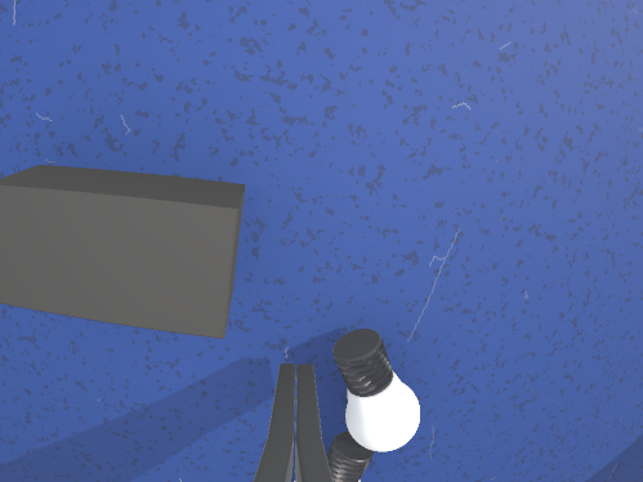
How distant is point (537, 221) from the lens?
0.140 m

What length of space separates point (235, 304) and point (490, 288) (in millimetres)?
93

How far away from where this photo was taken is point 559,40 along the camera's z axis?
0.392 ft

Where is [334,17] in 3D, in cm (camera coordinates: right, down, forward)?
(0.5, -6.6, 11.1)

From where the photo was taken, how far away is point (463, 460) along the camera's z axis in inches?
7.04

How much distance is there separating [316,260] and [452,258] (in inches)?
1.89

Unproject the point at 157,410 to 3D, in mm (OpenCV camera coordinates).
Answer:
(-65, 68, 148)

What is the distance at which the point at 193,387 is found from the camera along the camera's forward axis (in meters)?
0.146

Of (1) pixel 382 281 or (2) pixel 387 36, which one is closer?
(2) pixel 387 36

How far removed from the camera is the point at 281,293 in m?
0.138

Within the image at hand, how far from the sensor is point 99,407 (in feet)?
0.477

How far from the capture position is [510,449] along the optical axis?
0.595 feet

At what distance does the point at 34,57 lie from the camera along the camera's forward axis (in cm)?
10.2

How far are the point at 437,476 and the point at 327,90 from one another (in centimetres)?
18.2

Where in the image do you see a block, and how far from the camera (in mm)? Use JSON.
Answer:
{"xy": [116, 246], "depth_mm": 94}

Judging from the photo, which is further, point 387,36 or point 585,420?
point 585,420

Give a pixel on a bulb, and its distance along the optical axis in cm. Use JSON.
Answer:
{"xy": [375, 393], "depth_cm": 12.9}

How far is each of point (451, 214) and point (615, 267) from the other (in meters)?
0.090
